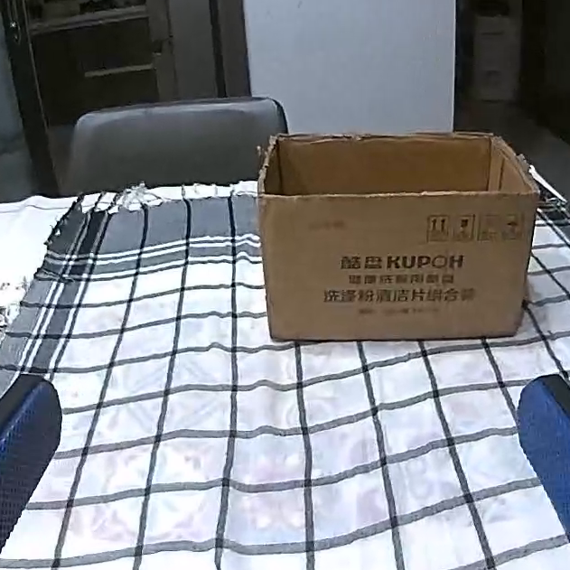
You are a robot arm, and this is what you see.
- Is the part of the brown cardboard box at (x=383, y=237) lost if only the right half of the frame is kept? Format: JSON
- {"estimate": "no"}
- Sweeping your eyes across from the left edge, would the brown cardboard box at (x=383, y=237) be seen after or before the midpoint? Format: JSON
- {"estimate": "after"}
